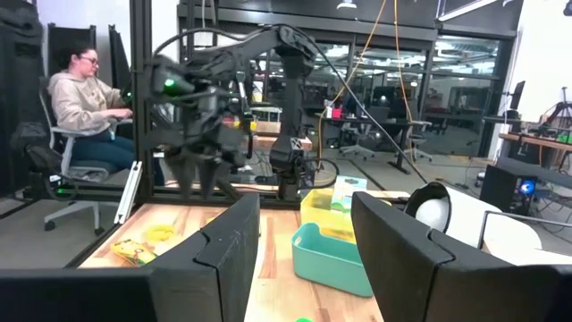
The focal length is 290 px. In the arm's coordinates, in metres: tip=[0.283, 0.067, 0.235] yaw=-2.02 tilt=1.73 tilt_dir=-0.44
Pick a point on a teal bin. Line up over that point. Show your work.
Teal bin: pixel (326, 258)
Going straight down, the gripper lands: below the image
Error right in the image ~ 0.060 m
Error up in the image ~ 0.301 m
Image right, in the arm's axes = (cos(yaw), sin(yaw)) = (cos(-2.02), sin(-2.02)) = (-0.434, -0.901)
Image up, in the arm's axes = (-sin(yaw), cos(yaw)) = (0.901, -0.434)
Move = error right * image right + error up * image up = 0.060 * (-0.434, -0.901) + 0.301 * (0.901, -0.434) = (0.245, -0.185) m
Goal = tip + move = (0.283, 0.067) + (0.245, -0.185) = (0.528, -0.118) m
Distance to move = sqrt(0.245**2 + (-0.185)**2) = 0.307 m
Lined up already (within 0.02 m)? 0.307 >= 0.02, so no
